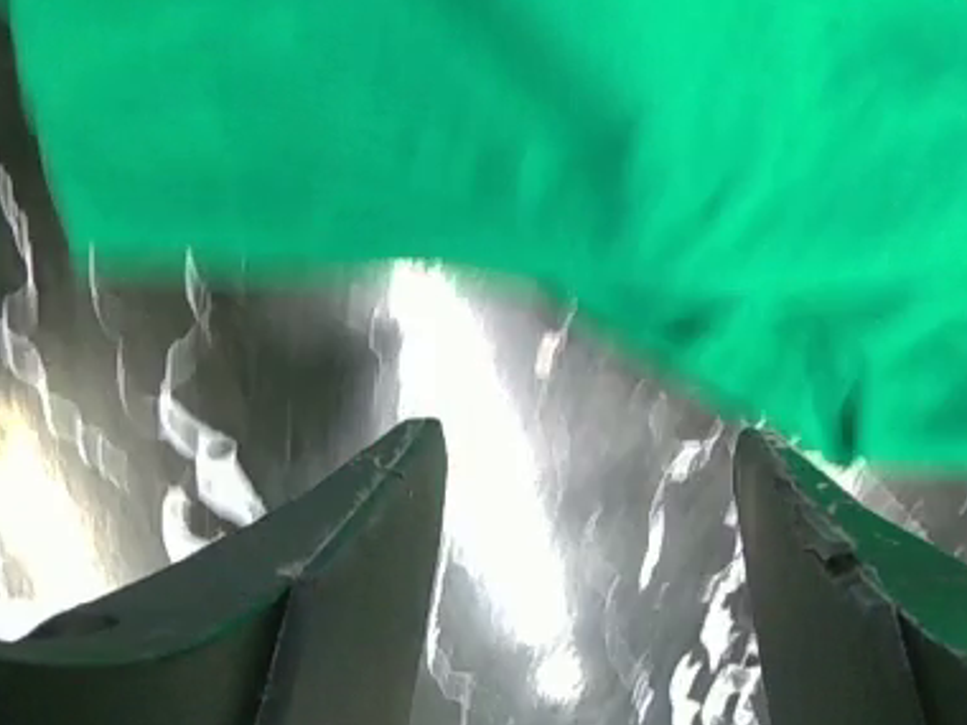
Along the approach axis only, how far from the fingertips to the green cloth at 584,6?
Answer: Around 14.5cm
